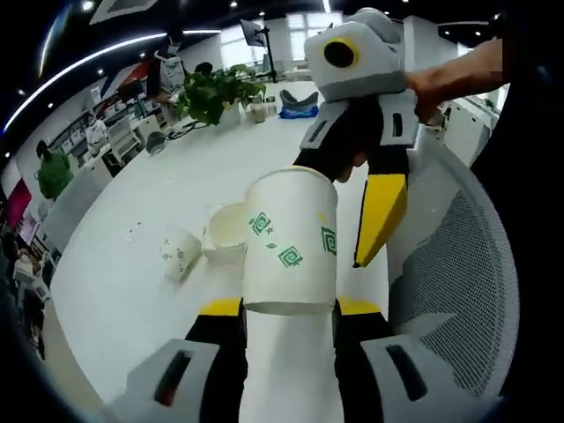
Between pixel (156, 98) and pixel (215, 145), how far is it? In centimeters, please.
105.7

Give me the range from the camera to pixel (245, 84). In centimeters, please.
61.6

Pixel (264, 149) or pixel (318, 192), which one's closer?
pixel (318, 192)

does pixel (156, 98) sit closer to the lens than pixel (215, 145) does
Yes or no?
no

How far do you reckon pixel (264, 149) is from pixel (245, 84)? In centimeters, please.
33.9

